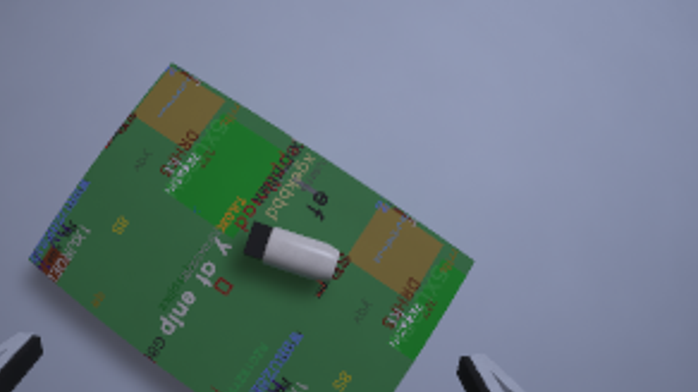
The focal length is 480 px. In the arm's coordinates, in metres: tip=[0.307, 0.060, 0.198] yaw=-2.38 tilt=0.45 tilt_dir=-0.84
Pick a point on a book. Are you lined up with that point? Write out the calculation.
Book: at (230, 307)
Spot straight below the gripper: (261, 332)
Error right in the image ≈ -0.014 m
Error up in the image ≈ 0.011 m
Image right, in the arm's axes = (cos(yaw), sin(yaw)) = (cos(-2.38), sin(-2.38)) = (-0.724, -0.690)
Image up, in the arm's axes = (-sin(yaw), cos(yaw)) = (0.690, -0.724)
Move = error right * image right + error up * image up = -0.014 * (-0.724, -0.690) + 0.011 * (0.690, -0.724) = (0.018, 0.002) m
Target = tip + move = (0.307, 0.060) + (0.018, 0.002) = (0.325, 0.062) m
Length of the move = sqrt(0.018^2 + 0.002^2) = 0.018 m
Lined up (within 0.02 m)? 0.018 < 0.02, so yes
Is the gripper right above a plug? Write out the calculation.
Plug: at (292, 252)
Spot straight below the gripper: (261, 332)
Error right in the image ≈ 0.013 m
Error up in the image ≈ 0.036 m
Image right, in the arm's axes = (cos(yaw), sin(yaw)) = (cos(-2.38), sin(-2.38)) = (-0.724, -0.690)
Image up, in the arm's axes = (-sin(yaw), cos(yaw)) = (0.690, -0.724)
Move = error right * image right + error up * image up = 0.013 * (-0.724, -0.690) + 0.036 * (0.690, -0.724) = (0.015, -0.035) m
Target = tip + move = (0.307, 0.060) + (0.015, -0.035) = (0.322, 0.025) m
Length of the move = sqrt(0.015^2 + (-0.035)^2) = 0.038 m
Lined up (within 0.02 m)? 0.038 >= 0.02, so no
